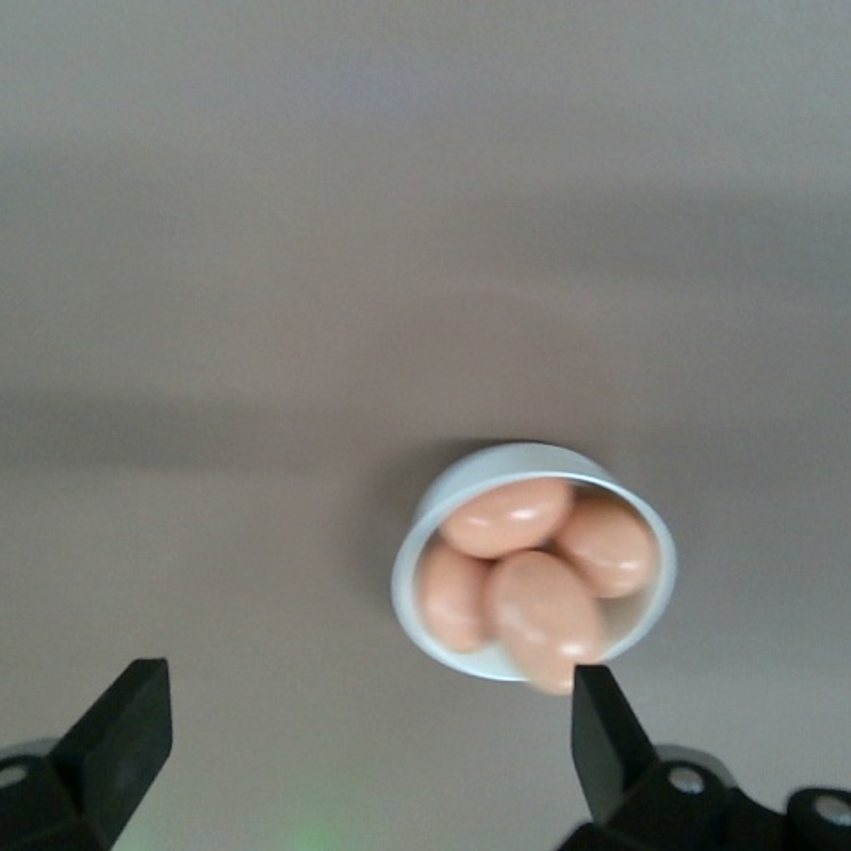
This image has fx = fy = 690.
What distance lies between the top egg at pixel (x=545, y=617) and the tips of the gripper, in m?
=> 0.127 meters
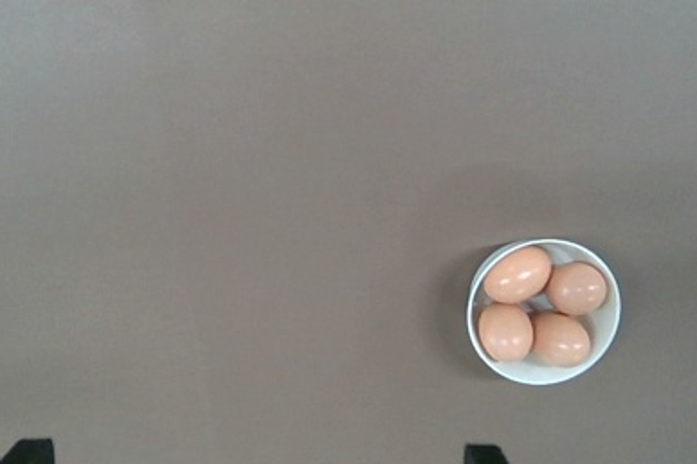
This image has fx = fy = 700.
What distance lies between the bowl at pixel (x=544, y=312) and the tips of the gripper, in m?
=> 0.436 meters
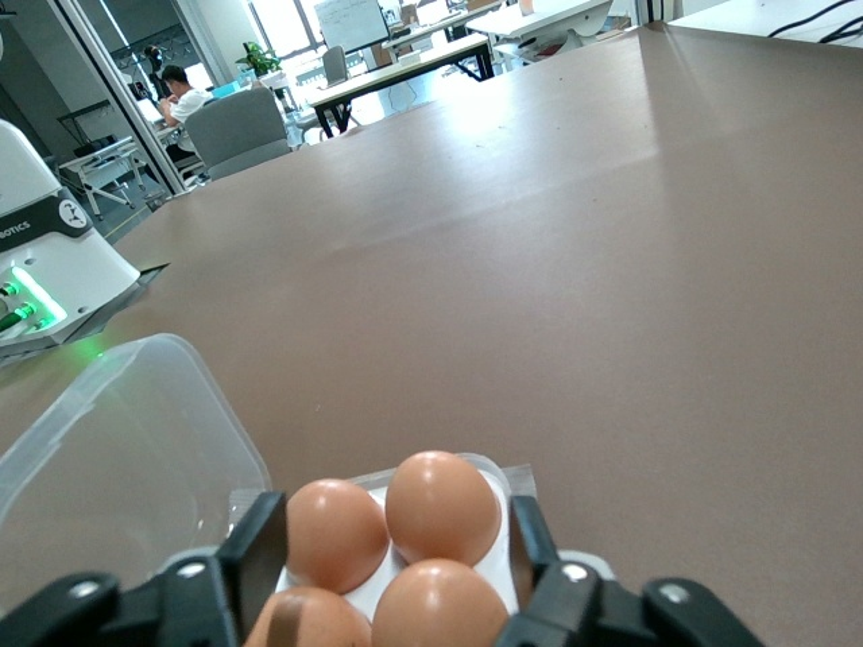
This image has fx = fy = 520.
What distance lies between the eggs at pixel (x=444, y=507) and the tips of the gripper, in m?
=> 0.023 meters
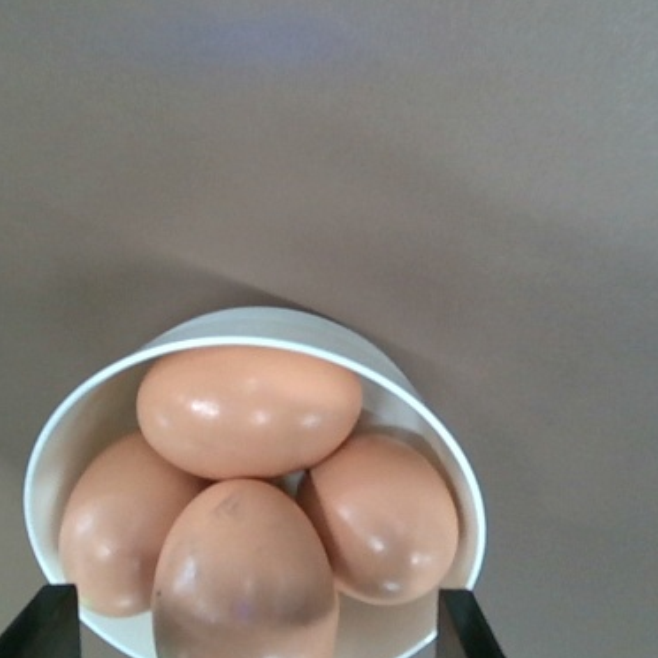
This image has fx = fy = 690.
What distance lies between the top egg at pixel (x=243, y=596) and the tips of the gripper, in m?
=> 0.015 meters
